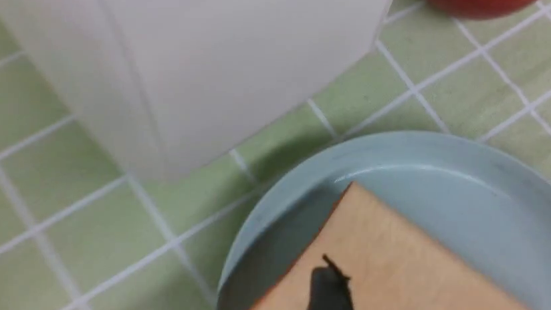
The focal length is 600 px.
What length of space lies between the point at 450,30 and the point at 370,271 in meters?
0.150

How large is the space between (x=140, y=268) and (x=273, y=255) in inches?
2.37

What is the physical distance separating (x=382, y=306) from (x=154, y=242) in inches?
4.19

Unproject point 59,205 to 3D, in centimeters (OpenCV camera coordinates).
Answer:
(-9.9, 2.3, 27.6)

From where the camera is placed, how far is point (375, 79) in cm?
30.9

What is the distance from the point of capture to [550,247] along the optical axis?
288mm

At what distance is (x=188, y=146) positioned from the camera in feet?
0.734

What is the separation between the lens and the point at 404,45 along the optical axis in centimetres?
31.7

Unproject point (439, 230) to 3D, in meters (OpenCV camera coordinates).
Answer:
(0.077, 0.036, 0.286)

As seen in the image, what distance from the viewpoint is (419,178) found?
11.47 inches

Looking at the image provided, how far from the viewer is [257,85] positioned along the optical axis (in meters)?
0.217

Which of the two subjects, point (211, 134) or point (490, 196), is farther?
point (490, 196)

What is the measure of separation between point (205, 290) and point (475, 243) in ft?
0.420

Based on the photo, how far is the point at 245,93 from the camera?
0.217m

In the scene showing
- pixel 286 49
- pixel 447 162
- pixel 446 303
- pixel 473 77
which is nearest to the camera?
pixel 286 49

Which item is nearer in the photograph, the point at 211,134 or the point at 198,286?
the point at 211,134

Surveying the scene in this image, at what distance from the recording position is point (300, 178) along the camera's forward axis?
0.906 ft

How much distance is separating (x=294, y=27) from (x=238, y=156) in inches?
4.02

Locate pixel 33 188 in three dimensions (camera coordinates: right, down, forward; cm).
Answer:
(-11.2, 1.5, 27.7)

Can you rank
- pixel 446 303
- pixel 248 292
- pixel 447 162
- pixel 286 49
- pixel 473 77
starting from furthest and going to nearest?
1. pixel 473 77
2. pixel 447 162
3. pixel 248 292
4. pixel 446 303
5. pixel 286 49

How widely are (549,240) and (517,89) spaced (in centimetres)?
8.0

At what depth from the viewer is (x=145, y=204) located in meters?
0.280

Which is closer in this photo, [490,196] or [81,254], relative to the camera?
[81,254]
